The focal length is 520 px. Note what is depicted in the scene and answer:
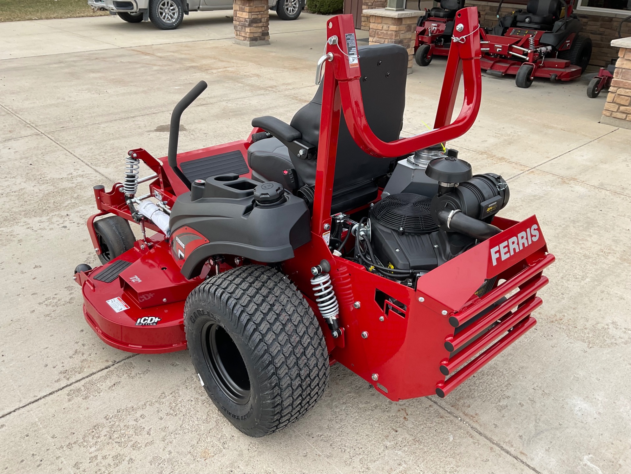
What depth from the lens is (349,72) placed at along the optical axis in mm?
1778

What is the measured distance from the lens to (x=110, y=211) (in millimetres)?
3260

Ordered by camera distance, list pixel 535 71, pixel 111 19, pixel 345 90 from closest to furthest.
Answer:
1. pixel 345 90
2. pixel 535 71
3. pixel 111 19

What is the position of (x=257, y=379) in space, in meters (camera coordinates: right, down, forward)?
(-0.22, 0.53, 1.96)

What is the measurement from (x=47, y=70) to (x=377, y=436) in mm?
8238

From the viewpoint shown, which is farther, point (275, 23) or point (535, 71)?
point (275, 23)

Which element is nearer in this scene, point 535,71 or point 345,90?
point 345,90

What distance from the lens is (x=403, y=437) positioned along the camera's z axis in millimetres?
2268

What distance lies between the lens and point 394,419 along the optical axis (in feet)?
7.72

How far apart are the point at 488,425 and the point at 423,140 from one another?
4.27 ft

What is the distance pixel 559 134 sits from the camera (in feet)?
20.0

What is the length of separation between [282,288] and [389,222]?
524mm

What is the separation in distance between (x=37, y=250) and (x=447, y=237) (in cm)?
283

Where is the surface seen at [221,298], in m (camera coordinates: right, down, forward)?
(-0.36, 0.24, 2.03)

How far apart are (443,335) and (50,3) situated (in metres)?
17.4

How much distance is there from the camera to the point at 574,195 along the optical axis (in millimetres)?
4578

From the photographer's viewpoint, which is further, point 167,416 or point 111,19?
point 111,19

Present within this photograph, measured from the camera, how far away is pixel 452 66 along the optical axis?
2.33 m

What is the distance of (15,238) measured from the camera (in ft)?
12.2

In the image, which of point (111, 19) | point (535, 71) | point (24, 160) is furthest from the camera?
point (111, 19)

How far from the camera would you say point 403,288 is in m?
1.84

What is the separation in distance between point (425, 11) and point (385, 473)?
31.3ft

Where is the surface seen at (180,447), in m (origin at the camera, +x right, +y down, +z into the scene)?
(-0.56, 0.88, 2.19)
